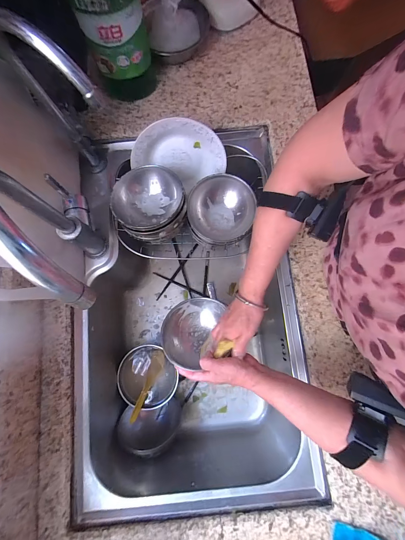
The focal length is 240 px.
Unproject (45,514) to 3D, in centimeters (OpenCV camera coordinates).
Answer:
(-25.5, 39.8, 39.1)

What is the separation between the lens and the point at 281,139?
0.512 m

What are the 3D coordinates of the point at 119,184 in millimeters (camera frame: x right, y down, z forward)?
(-167, -173, 482)

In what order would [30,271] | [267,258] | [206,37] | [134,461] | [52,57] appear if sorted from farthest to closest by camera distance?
[206,37] → [134,461] → [267,258] → [52,57] → [30,271]

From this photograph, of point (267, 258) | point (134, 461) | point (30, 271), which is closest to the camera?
point (30, 271)

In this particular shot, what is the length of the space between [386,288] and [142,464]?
542mm

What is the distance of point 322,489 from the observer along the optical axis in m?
0.414

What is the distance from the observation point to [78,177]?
50.1 centimetres

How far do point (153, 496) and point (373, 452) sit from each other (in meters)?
0.364

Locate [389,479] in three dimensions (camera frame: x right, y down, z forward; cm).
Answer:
(20.0, 22.3, 25.7)

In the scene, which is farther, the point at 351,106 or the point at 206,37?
the point at 206,37

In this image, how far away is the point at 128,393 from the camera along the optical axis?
578 mm

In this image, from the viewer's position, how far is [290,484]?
0.428 meters

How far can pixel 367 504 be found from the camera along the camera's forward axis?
39.1cm

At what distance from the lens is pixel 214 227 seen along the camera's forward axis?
53.5 centimetres

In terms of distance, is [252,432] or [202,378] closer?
[202,378]

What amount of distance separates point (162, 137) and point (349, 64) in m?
0.912

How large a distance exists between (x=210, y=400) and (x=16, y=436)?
0.413 m

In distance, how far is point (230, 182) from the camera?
1.648 ft

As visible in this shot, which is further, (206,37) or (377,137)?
(206,37)

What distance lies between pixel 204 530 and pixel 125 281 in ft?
1.696

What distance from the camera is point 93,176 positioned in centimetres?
53.3

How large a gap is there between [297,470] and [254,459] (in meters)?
0.084
